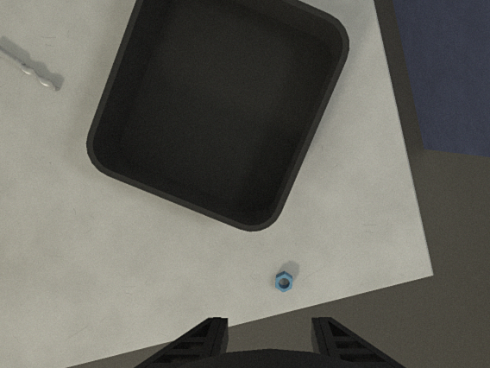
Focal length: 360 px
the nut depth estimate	35.2cm
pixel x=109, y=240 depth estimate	35.0cm
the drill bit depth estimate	32.6cm
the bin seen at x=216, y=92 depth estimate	33.2cm
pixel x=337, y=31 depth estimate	27.9cm
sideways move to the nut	1.3cm to the right
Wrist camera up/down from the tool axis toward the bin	up
